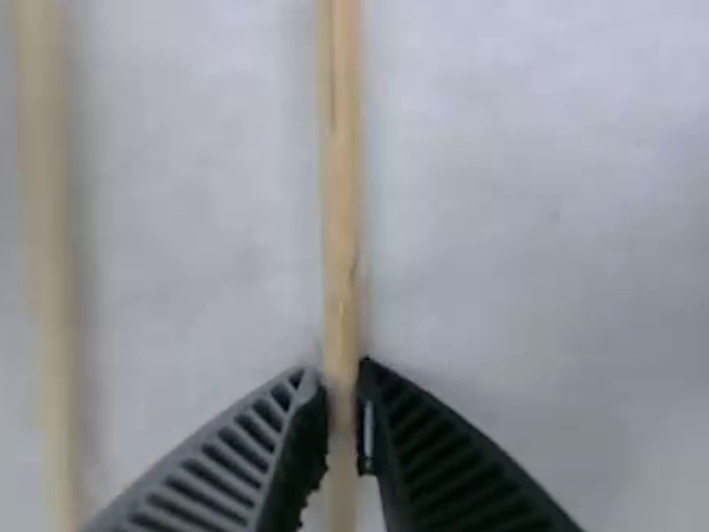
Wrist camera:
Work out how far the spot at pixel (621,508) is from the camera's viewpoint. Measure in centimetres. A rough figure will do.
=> 16 centimetres
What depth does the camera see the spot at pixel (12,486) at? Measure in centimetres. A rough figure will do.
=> 15 centimetres
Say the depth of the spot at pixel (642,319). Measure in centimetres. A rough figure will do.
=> 13 centimetres
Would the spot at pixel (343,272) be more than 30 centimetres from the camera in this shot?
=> no
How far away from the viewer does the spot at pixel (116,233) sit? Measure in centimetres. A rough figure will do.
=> 12 centimetres
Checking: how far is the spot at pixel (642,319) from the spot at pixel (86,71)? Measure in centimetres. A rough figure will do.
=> 10 centimetres
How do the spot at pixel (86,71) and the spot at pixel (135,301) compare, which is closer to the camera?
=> the spot at pixel (86,71)
